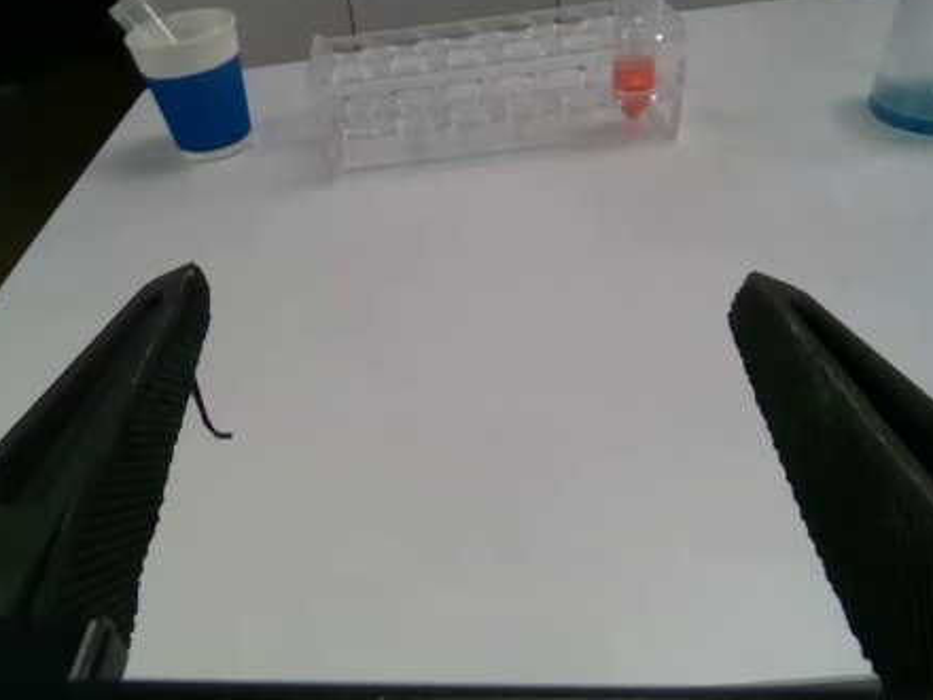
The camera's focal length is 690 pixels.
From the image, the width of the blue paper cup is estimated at 0.06 m.
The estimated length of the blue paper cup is 0.11 m.
